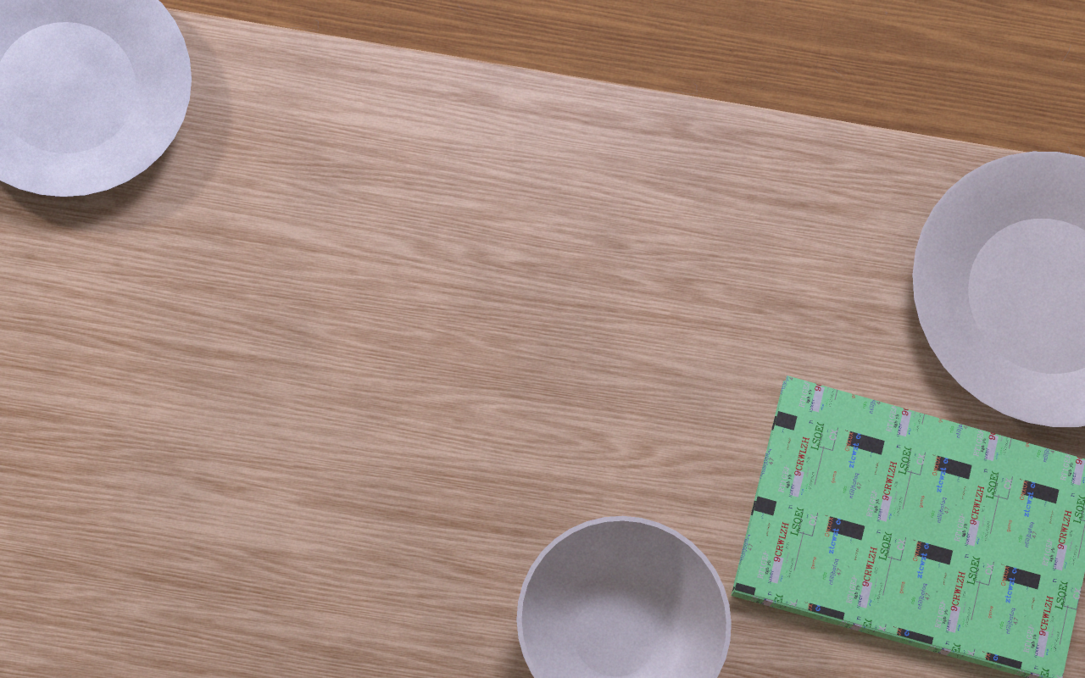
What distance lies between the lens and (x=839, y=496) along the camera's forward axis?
2059mm

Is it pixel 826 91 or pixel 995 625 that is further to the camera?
pixel 826 91

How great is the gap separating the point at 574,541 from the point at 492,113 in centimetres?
28.9

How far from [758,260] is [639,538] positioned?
0.679 feet

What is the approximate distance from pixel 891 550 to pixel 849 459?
61mm

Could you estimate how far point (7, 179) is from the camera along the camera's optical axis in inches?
80.64

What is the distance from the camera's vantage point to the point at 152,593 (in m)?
2.006

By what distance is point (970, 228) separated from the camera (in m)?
2.122

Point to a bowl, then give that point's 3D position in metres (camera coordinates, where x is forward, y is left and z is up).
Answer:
(623, 605), at (2.032, -0.049, -0.161)

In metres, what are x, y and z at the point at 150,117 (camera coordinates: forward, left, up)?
(2.081, 0.243, 0.137)

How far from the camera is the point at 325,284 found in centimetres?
207.4

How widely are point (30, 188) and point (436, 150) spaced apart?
25.4 cm

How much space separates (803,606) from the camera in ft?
6.680

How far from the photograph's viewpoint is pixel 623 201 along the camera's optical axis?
83.13 inches

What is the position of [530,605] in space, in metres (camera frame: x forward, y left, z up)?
(2.002, 0.007, -0.159)

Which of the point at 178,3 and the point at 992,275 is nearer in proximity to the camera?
the point at 992,275

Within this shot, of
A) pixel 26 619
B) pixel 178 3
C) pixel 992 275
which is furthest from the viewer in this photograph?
pixel 178 3

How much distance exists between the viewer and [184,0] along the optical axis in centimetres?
280.2
